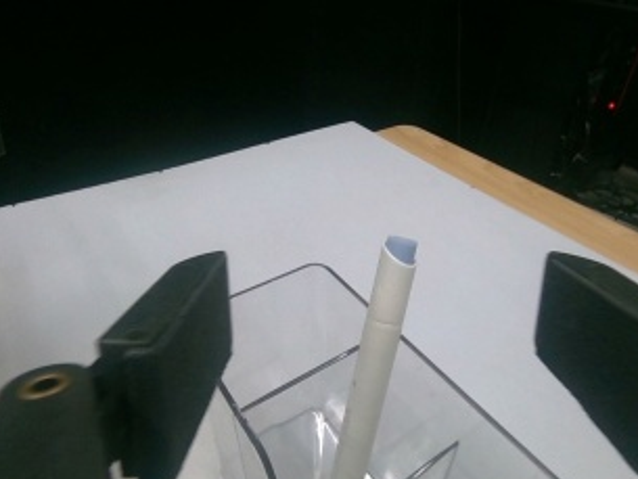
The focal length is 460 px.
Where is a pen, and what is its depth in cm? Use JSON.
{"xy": [379, 335], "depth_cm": 15.6}
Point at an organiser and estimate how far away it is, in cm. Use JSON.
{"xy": [283, 417], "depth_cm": 15.7}
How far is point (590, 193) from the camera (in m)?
1.909
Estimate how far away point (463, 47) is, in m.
1.401
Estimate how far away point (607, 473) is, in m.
0.228
